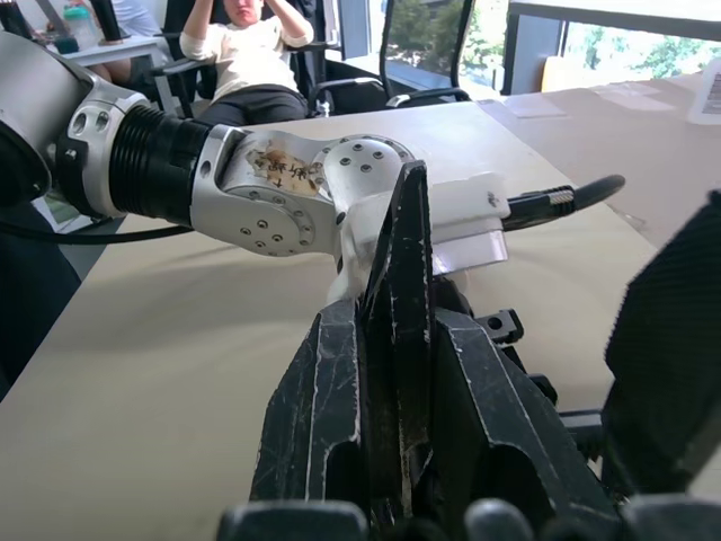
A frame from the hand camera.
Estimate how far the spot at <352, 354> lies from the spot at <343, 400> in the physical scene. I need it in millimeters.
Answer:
9 millimeters
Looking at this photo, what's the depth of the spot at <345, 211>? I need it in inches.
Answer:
8.1 inches
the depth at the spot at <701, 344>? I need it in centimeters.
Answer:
7.5 centimeters
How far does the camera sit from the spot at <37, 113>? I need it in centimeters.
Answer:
19.9 centimeters
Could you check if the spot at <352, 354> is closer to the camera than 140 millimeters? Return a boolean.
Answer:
true
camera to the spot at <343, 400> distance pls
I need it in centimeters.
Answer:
6.1 centimeters
